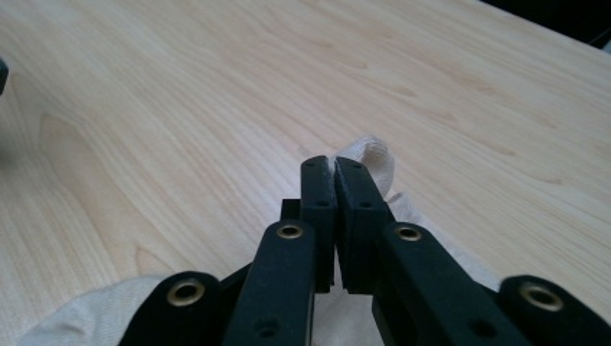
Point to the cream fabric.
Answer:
(371,157)

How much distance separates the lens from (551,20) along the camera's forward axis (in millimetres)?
1238

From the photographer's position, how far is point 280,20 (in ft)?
1.029

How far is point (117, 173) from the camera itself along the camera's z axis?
0.601 feet

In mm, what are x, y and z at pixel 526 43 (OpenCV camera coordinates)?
(235, -137, 329)

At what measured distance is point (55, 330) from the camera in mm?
126

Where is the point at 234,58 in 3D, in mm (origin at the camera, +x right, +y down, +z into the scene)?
(-60, -97, 267)

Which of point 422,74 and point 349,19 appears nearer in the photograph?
point 422,74

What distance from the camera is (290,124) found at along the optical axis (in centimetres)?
22.1

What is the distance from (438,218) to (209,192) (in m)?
0.134

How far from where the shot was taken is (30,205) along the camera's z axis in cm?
16.6

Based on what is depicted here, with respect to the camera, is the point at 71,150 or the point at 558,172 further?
the point at 558,172

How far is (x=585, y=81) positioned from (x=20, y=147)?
0.453 m

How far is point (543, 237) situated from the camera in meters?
0.180

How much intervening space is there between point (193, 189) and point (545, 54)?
1.199ft

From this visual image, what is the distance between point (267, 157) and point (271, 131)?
0.079ft

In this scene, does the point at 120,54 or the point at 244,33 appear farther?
the point at 244,33

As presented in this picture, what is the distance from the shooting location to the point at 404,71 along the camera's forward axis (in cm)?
27.6
